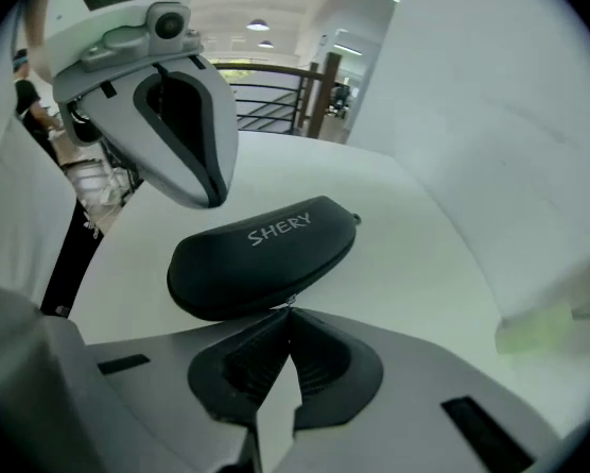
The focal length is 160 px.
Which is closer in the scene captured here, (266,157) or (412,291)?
(412,291)

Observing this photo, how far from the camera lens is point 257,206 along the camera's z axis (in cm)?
20.6

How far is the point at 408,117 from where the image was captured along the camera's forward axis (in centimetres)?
37.6

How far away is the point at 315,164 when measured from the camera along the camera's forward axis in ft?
1.008

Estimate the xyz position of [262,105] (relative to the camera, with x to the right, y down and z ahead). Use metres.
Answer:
(-0.421, -1.701, 1.712)

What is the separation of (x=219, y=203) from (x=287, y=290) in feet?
0.245

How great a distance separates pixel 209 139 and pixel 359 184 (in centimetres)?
27.7

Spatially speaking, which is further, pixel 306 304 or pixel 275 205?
pixel 275 205

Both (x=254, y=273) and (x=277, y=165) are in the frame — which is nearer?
(x=254, y=273)

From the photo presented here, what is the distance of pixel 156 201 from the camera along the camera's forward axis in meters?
0.177

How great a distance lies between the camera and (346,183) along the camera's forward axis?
28.1cm

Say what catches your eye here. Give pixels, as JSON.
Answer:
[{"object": "case", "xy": [261, 250]}]

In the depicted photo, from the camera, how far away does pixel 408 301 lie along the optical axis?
0.155 metres

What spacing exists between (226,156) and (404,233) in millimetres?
259

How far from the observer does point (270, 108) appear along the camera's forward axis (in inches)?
69.02

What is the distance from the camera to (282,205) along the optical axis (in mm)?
215

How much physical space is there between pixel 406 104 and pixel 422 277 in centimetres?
55.9

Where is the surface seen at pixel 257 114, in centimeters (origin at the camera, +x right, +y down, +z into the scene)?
(-50.3, -163.1, 179.4)
